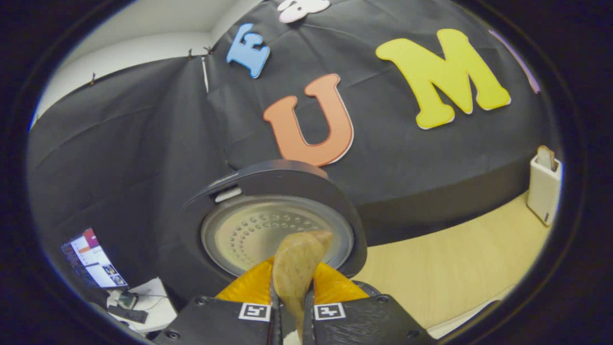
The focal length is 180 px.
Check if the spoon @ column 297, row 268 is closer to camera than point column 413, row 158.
yes
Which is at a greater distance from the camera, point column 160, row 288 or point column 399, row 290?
My answer is point column 160, row 288.
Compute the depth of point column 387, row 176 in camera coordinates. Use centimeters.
The depth is 50.7 centimetres.
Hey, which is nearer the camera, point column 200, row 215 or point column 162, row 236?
Point column 200, row 215 is closest.
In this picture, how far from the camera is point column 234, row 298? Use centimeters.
Depth: 6.7 centimetres.
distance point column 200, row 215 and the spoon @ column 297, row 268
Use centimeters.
Roughly 8.8 centimetres.
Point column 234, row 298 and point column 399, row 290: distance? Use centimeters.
About 42.0 centimetres.
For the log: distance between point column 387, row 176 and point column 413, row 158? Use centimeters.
Looks like 10.0 centimetres.
